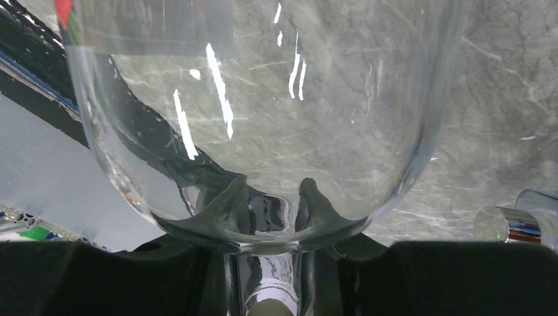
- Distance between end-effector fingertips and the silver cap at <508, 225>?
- It measures 154 millimetres.
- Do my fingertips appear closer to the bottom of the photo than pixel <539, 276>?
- No.
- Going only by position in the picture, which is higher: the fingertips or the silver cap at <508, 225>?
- In the picture, the fingertips appear higher than the silver cap at <508, 225>.
